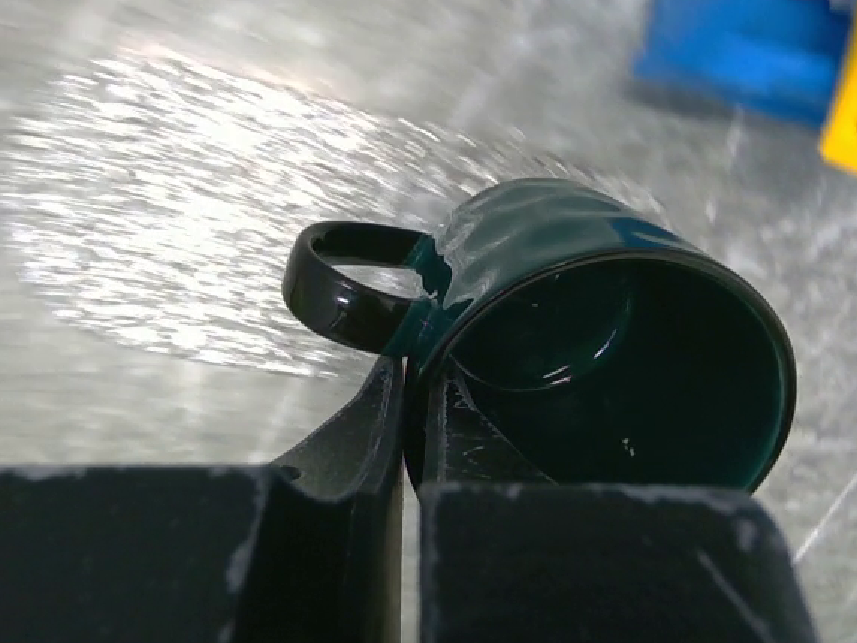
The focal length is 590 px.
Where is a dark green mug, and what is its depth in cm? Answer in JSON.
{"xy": [625, 361], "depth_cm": 19.3}
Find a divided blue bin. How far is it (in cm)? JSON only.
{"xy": [736, 39], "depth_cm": 20.2}
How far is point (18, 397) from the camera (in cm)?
24.3
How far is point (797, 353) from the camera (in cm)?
29.8
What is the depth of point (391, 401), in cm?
10.7
